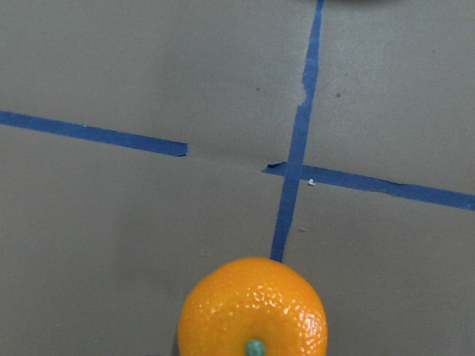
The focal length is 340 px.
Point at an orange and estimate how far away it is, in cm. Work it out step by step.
Location: (254, 305)
Edge pixels: (183, 306), (322, 306)
Size in pixels = 322 - 183 = 139 px
True size ~ 7.1 cm
Depth = focal length * true size / size in pixels = 340 * 7.1 / 139 = 17.4 cm
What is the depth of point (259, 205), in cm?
22.2
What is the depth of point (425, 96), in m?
0.23
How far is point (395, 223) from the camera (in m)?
0.22
